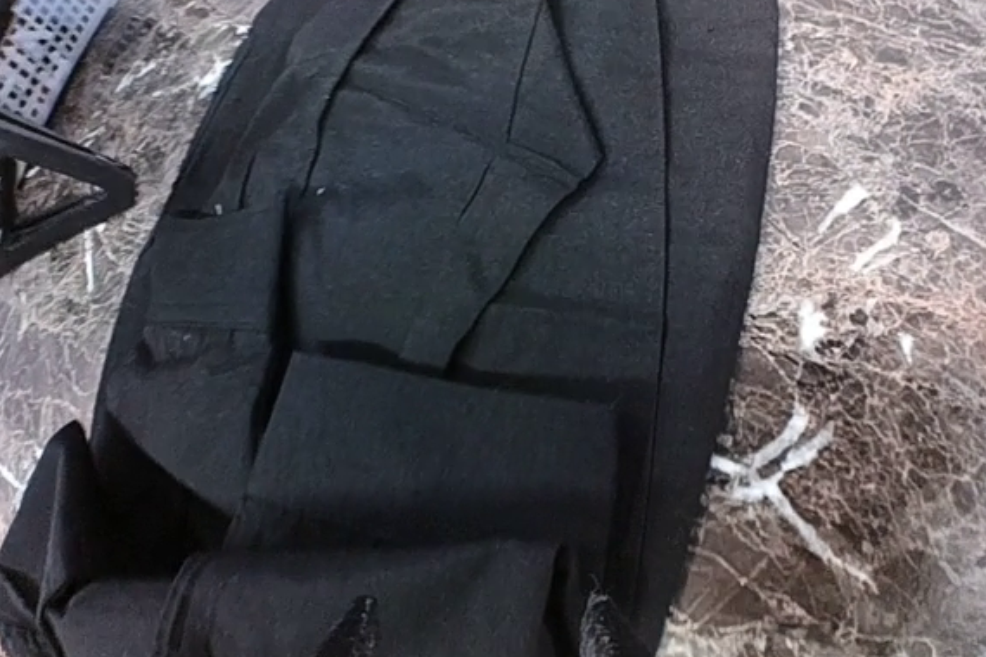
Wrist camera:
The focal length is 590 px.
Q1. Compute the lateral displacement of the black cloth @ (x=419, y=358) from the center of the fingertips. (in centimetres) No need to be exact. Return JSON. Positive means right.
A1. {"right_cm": -2}

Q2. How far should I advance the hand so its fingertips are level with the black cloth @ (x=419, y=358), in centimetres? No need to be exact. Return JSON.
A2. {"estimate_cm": 10}

